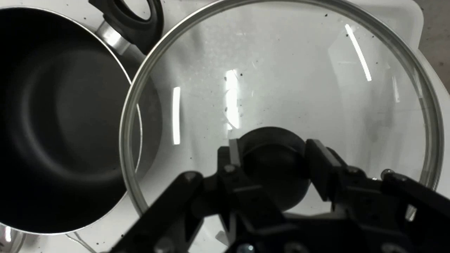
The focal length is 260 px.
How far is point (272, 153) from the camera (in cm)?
15.7
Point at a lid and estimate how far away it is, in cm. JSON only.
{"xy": [299, 66], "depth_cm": 33.6}
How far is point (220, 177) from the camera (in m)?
0.12
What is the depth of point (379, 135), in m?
0.34
